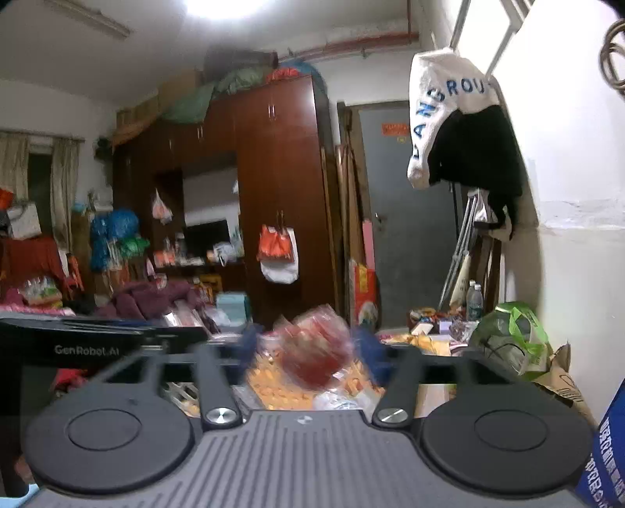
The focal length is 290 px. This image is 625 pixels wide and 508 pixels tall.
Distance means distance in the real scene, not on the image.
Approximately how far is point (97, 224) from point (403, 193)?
10.469ft

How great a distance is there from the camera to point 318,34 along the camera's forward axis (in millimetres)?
2409

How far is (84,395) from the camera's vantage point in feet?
0.163

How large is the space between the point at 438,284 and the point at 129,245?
3.059 m

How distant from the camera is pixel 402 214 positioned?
240.7 centimetres

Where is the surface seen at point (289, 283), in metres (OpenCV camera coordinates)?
(-0.168, 0.177, 2.355)

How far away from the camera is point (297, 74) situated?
2190 mm

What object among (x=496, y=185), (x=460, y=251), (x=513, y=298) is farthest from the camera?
(x=460, y=251)

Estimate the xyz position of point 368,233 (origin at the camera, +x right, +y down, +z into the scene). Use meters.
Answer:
(0.514, -0.244, 2.555)

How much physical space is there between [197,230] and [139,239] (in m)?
0.659

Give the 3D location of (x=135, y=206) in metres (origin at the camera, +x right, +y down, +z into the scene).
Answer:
(-2.009, -0.628, 2.869)

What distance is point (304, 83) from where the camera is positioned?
2.163m

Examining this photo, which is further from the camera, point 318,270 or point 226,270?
point 226,270

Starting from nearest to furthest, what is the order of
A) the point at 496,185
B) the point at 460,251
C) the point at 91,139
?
the point at 496,185 < the point at 460,251 < the point at 91,139

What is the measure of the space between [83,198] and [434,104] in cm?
382.6

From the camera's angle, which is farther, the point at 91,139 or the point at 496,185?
the point at 91,139

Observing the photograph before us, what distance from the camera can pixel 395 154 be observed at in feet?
7.683

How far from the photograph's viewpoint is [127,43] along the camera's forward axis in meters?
1.911

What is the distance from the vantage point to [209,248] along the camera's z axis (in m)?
2.877

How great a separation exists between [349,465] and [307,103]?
8.311 feet

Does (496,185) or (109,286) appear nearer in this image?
(496,185)

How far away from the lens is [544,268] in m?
0.769

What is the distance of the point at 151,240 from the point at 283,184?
1.636m
